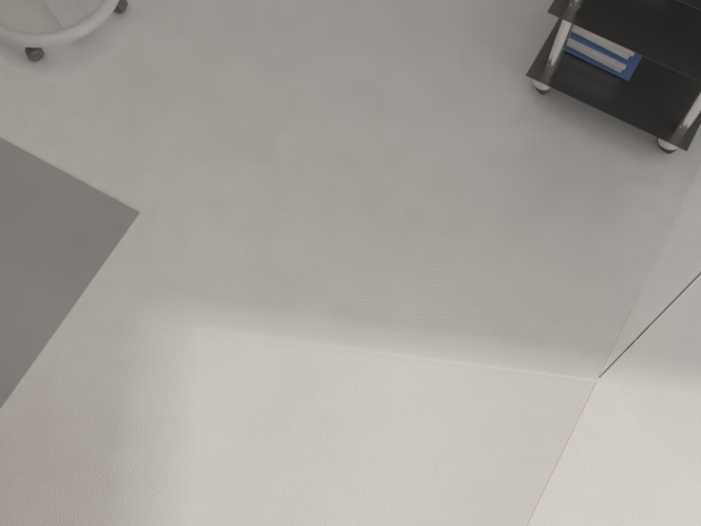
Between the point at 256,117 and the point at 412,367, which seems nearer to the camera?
the point at 412,367

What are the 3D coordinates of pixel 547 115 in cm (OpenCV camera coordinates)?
(66, -50, 319)

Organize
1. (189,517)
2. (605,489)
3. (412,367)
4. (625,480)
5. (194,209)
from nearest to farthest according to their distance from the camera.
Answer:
(625,480) → (605,489) → (189,517) → (412,367) → (194,209)

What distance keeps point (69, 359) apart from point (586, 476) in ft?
5.16

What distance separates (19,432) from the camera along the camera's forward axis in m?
2.73

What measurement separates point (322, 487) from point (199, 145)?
3.94 ft

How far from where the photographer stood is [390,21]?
3330 millimetres

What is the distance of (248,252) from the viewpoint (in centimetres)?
297

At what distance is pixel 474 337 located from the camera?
9.44ft

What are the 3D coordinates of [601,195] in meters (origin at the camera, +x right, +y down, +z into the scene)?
(0.82, -0.22, 3.08)

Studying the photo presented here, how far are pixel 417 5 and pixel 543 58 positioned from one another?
0.52 metres

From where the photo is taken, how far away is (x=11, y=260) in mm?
2939

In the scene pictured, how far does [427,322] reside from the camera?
2892mm

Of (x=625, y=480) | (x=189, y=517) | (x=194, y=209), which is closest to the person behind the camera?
(x=625, y=480)

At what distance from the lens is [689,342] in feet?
5.82

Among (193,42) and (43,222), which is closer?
(43,222)

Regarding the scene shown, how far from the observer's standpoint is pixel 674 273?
244 centimetres

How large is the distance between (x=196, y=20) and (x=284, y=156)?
0.63m

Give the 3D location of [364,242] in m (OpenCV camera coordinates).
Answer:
(0.05, -0.06, 2.99)

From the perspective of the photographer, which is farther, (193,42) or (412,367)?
(193,42)

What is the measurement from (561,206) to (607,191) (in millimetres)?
166

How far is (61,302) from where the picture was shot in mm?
2887

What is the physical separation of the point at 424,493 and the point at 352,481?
21 cm
